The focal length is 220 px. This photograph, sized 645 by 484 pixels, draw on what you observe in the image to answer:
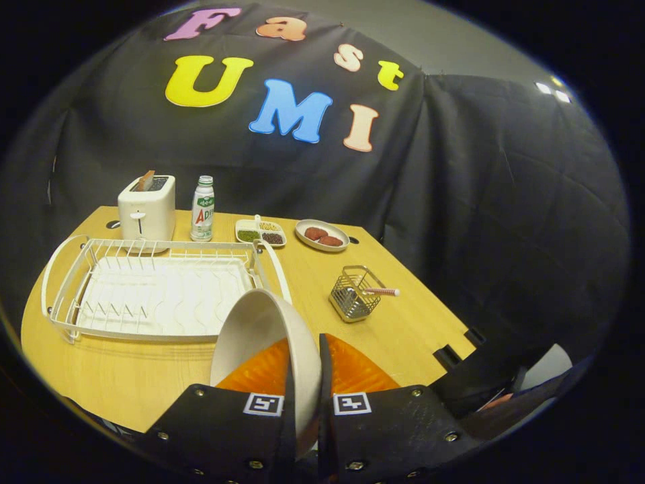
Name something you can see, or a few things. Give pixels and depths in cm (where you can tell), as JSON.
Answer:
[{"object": "table", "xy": [98, 376]}, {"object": "spoon", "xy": [381, 291], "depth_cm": 42.0}, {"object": "rack", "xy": [152, 289], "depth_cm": 33.5}, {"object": "basket", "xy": [353, 293]}, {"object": "plate", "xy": [263, 336]}]

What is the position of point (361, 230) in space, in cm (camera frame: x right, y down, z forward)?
(17.9, -6.0, 100.9)

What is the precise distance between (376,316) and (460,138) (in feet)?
3.767

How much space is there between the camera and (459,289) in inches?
37.79

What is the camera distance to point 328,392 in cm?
7.1

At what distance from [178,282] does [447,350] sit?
0.636m

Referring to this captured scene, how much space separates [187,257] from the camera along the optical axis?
451mm

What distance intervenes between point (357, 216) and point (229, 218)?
75.1 cm

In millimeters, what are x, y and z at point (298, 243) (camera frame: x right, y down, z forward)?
(-78, 6, 719)

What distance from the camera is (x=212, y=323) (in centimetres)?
33.0

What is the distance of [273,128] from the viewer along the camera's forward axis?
80.9 cm

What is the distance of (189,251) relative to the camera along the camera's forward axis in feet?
1.576

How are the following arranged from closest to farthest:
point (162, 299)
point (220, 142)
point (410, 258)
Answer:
point (162, 299) < point (220, 142) < point (410, 258)

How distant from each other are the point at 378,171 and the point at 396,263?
2.196 ft

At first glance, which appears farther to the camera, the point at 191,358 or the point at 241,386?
the point at 191,358

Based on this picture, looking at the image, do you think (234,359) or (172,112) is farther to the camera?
(172,112)

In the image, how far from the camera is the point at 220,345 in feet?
0.685

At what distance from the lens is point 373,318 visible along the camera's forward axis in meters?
0.481
